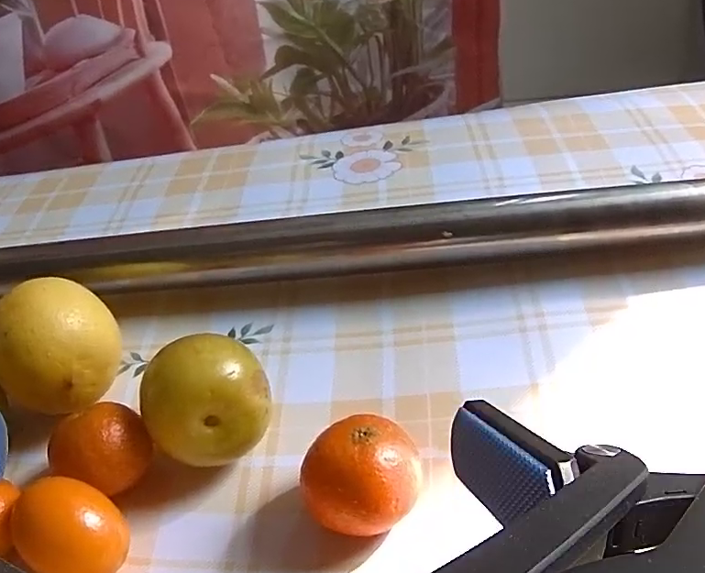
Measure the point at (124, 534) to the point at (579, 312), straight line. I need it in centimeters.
19.3

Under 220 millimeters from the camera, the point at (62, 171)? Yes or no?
no

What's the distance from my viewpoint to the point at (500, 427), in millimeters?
122

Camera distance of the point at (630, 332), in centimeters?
26.1

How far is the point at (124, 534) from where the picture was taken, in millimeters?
200

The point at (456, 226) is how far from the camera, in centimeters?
28.8

